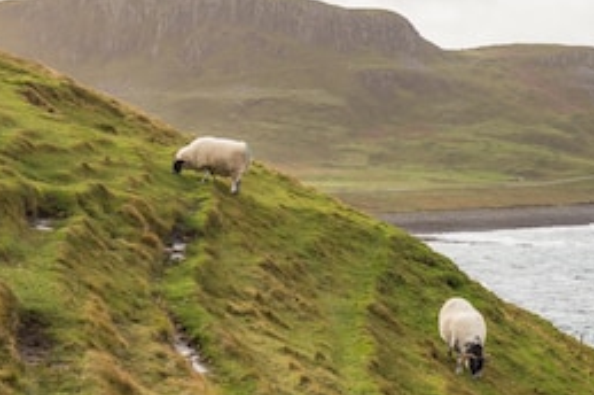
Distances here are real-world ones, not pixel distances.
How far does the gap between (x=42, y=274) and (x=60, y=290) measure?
142 centimetres

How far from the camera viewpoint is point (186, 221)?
132ft

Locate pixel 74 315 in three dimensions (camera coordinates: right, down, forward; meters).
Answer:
(-5.50, 2.98, 24.48)

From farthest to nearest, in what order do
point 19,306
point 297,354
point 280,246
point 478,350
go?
point 280,246 > point 478,350 > point 297,354 > point 19,306

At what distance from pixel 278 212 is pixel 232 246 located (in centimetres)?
904

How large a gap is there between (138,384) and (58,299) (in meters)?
4.66

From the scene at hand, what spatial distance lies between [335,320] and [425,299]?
28.5ft

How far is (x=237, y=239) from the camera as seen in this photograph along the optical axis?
129 feet

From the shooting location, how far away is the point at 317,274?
4110cm

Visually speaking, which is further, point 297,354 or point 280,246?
point 280,246

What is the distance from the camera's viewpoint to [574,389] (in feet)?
127

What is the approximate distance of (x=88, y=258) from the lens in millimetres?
30328

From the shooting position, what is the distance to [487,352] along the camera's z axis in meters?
38.5

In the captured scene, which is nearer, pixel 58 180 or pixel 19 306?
pixel 19 306

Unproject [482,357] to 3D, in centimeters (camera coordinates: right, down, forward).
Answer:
(727, 626, 3538)

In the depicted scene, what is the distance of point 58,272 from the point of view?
27582 millimetres

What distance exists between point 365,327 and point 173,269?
738cm

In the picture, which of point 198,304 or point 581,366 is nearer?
point 198,304

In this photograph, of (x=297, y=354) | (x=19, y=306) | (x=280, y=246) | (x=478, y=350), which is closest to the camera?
(x=19, y=306)

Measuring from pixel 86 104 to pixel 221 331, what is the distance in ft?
108

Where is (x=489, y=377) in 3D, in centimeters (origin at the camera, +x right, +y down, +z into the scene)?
(760, 714, 3569)

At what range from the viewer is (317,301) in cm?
3724

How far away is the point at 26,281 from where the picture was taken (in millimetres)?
26206
